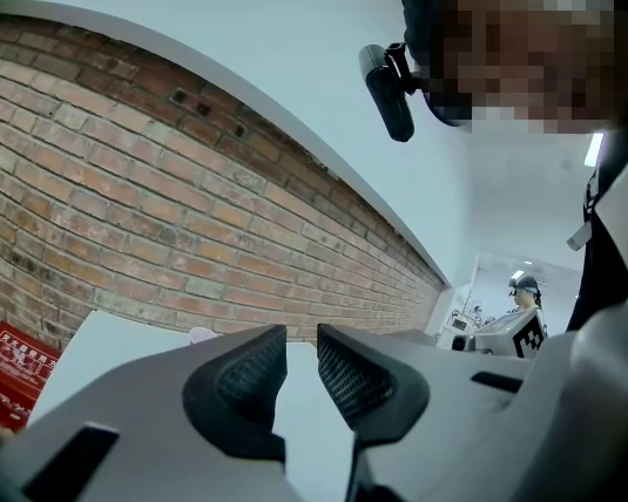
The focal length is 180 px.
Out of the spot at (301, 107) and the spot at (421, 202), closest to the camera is the spot at (301, 107).
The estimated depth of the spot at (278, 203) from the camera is 56.9 cm.
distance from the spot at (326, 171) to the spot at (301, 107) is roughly 29.2 cm
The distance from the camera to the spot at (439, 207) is 114.9 cm.
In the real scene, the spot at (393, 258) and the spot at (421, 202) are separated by 40.0 cm, point to point.
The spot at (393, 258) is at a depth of 113.3 cm.
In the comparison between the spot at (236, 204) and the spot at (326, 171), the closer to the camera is the spot at (236, 204).
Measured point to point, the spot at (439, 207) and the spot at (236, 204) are 134.9 cm apart.
